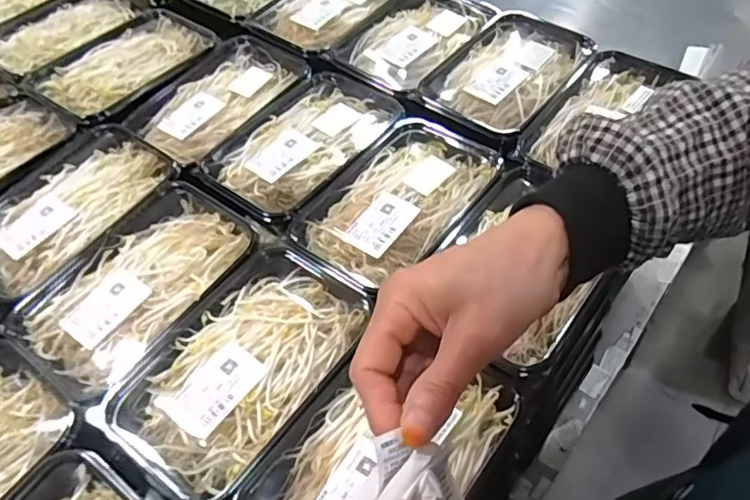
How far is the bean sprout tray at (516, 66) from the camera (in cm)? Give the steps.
Endpoints: (417, 96), (594, 44)
Actual span ≈ 19.5 cm
Span in pixels = √((594 − 417)² + (96 − 44)²) = 184 px
Focal length ≈ 560 px
Distance from the camera = focal length × actual span ÷ span in pixels = 560 × 19.5 ÷ 184 = 59.3 cm
